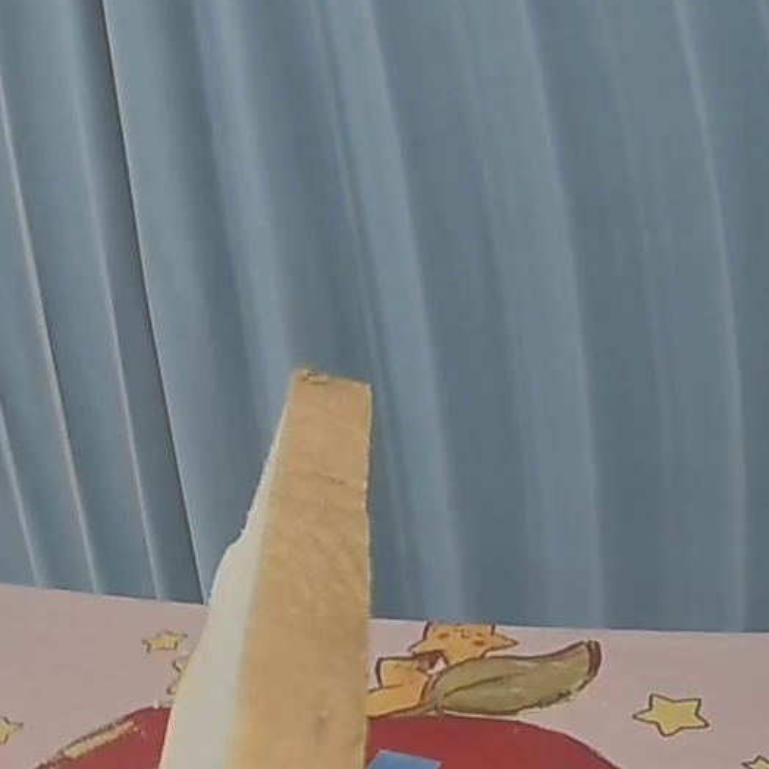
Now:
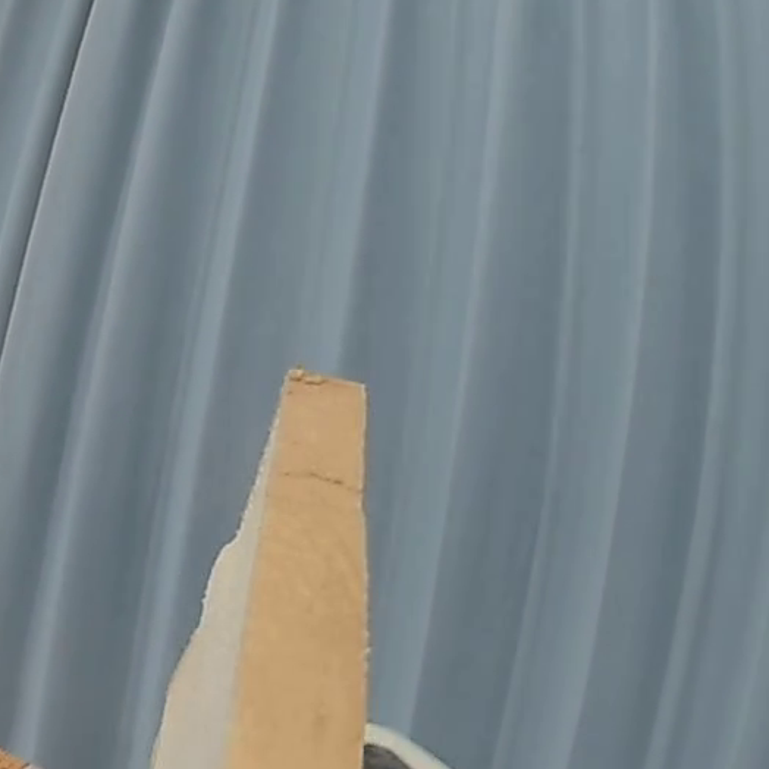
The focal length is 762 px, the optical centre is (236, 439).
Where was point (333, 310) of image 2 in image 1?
[517, 40]
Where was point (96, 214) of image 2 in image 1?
[179, 35]
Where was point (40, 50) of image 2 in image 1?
out of view
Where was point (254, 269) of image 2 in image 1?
[402, 26]
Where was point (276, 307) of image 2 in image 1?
[443, 59]
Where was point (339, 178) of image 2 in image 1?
out of view
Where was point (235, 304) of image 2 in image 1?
[396, 70]
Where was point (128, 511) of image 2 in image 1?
[343, 335]
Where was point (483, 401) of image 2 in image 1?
[717, 90]
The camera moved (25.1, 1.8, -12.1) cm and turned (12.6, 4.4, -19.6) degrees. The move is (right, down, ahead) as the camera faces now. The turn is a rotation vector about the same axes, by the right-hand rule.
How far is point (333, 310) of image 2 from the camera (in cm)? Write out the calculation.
Same point in image 1: (517, 40)
Lens distortion: too large to triangulate
Depth ~ 105.9 cm
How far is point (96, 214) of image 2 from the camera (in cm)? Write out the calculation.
Same point in image 1: (179, 35)
Lens distortion: too large to triangulate
Depth ~ 133.7 cm
